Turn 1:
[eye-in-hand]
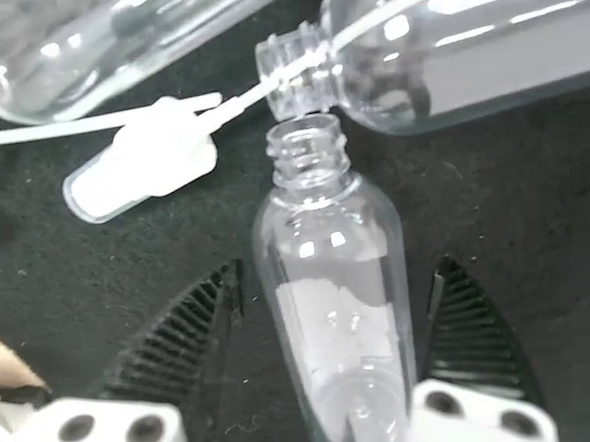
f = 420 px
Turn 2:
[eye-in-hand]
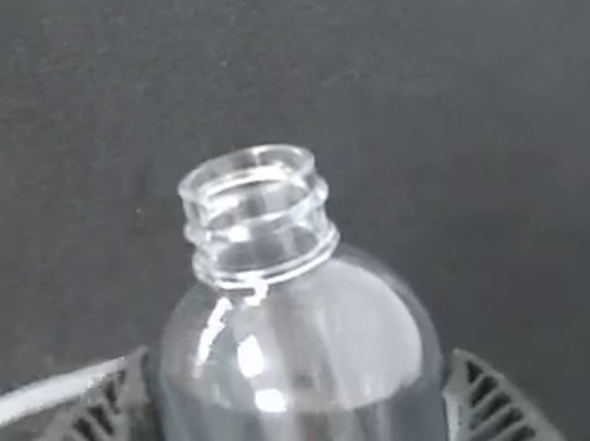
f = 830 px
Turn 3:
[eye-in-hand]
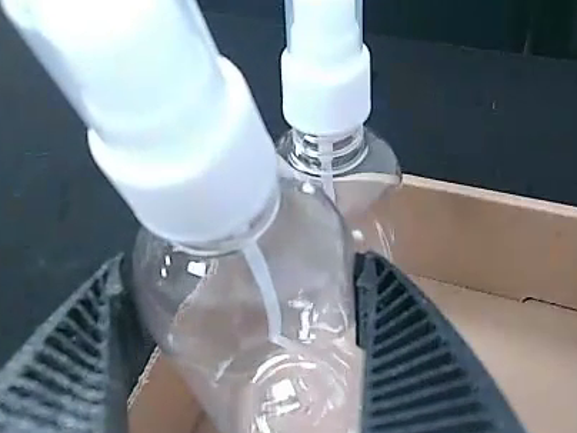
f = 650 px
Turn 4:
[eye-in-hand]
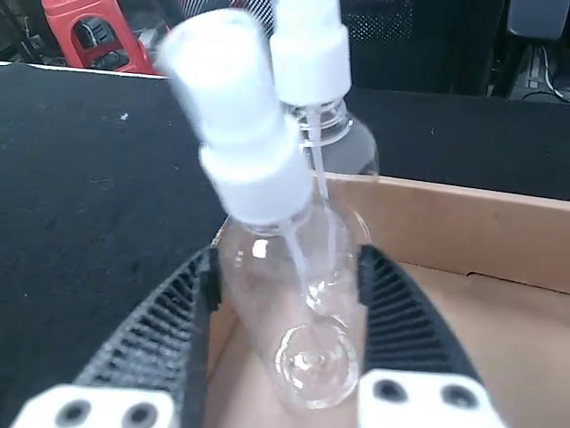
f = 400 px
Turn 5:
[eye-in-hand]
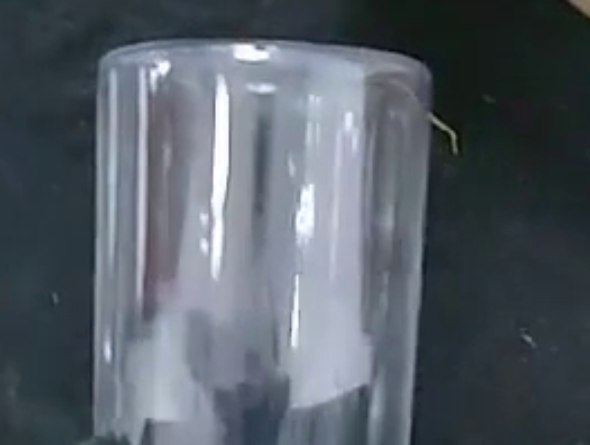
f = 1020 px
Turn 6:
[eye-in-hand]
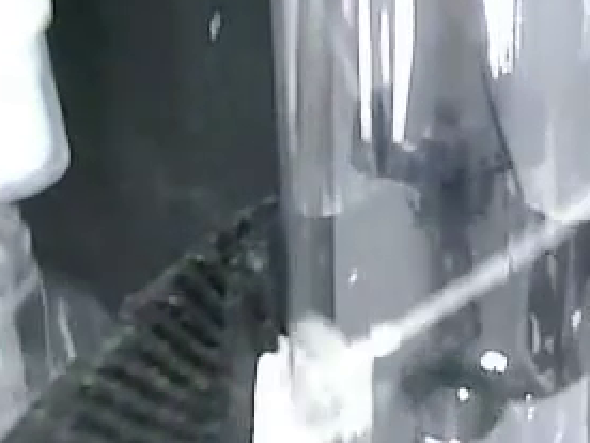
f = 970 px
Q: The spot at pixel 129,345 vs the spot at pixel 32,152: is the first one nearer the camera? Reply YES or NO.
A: YES
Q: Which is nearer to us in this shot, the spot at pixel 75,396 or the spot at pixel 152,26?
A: the spot at pixel 75,396
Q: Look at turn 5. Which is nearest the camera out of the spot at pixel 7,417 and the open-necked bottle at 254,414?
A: the open-necked bottle at 254,414
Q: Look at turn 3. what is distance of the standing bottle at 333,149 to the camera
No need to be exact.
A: about 18 cm
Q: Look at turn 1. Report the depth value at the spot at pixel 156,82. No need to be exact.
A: about 12 cm
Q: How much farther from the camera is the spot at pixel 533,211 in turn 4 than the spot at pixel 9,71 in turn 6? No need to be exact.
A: 2 cm
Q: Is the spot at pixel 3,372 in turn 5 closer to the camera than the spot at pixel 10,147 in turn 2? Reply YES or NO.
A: YES
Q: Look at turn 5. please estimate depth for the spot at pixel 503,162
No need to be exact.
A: about 15 cm
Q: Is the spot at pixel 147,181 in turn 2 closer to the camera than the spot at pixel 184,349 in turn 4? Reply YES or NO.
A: NO
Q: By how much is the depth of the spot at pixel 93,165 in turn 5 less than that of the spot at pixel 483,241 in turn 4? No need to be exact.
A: 3 cm
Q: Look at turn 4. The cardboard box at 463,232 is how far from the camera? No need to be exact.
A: about 18 cm
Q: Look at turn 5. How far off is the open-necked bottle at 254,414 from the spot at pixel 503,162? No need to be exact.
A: about 6 cm
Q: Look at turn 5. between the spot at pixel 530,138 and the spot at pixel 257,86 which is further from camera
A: the spot at pixel 530,138
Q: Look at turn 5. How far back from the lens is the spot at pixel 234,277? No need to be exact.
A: about 11 cm
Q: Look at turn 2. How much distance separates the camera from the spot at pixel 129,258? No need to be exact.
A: about 21 cm
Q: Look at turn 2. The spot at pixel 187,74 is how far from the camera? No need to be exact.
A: about 22 cm
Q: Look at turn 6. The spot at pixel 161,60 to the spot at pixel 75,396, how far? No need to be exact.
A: about 7 cm
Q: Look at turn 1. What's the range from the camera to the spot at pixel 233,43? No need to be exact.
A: about 11 cm
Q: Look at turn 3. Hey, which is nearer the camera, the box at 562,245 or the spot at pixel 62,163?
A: the box at 562,245
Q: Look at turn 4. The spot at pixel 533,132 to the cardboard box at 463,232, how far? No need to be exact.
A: about 11 cm
